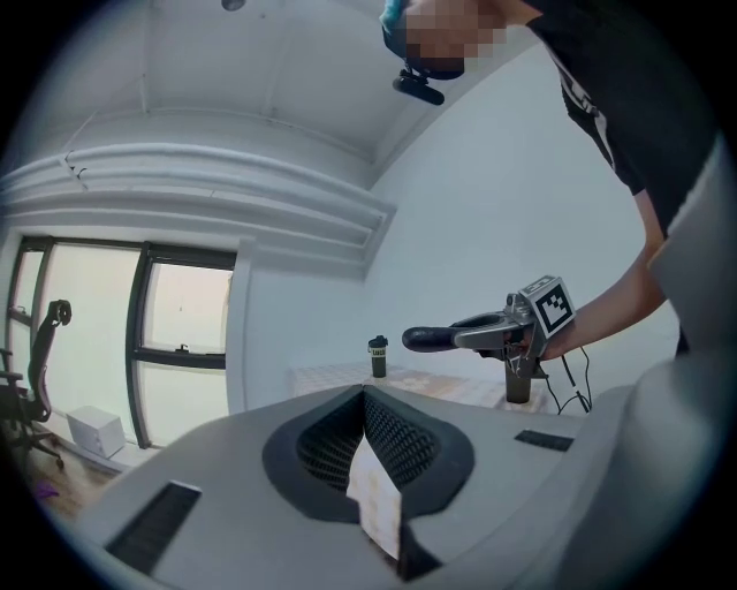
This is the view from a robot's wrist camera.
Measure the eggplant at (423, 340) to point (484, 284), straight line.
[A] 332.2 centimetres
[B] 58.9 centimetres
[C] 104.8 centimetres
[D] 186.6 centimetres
B

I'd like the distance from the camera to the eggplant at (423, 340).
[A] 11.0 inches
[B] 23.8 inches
A

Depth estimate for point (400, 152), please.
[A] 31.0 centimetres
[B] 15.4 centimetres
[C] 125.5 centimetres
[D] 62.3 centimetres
C

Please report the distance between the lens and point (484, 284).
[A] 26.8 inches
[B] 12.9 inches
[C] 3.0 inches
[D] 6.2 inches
A

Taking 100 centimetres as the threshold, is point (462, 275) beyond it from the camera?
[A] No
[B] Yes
A

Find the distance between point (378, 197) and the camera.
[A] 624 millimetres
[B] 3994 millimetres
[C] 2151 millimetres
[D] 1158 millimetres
D

